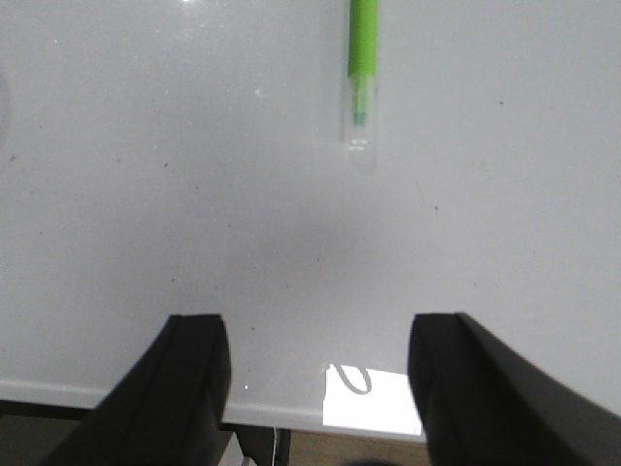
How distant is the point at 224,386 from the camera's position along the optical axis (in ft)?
0.343

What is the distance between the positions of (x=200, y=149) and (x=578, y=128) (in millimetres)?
217

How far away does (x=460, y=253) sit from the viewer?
26.7 centimetres

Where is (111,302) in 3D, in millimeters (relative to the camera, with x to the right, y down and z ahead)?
(-105, 43, 257)

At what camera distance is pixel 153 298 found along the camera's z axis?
25.8cm

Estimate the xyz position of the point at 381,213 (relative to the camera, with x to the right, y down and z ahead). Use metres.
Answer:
(0.042, -0.005, 0.268)

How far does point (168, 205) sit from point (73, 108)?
0.251ft

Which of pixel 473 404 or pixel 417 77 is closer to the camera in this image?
pixel 473 404

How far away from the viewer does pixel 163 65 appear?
0.897 feet

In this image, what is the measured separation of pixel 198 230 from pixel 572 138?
0.720 feet

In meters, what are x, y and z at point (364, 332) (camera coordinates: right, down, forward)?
(0.031, 0.060, 0.260)

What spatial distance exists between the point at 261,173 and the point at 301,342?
0.313 feet

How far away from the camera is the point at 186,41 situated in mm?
276

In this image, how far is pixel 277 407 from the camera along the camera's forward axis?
0.831 feet

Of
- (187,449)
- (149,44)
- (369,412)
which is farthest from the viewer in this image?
(149,44)

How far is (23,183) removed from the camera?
26.2 cm

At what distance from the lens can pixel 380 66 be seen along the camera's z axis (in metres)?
0.278

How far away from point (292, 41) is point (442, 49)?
8.8cm

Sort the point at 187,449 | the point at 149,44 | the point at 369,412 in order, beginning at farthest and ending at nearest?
1. the point at 149,44
2. the point at 369,412
3. the point at 187,449

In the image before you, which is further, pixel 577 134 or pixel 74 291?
pixel 577 134

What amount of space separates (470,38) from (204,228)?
0.189 metres

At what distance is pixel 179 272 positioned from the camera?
260 millimetres

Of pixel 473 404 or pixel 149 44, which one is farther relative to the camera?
pixel 149 44
